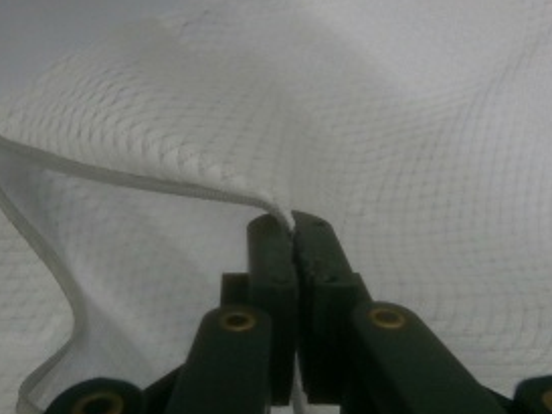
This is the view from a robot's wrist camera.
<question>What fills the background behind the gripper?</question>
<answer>Pale, textured fabric</answer>
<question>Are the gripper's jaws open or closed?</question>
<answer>The jaws are closed, pinching the edge of the material.</answer>
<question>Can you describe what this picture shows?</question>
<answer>A dark gripper with brass-coloured rings at its joints is pinching the edge of a whitish, mesh-textured fabric that fills most of the view.</answer>
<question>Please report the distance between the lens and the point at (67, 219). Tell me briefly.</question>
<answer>It's roughly 18.4 cm from the lens.</answer>
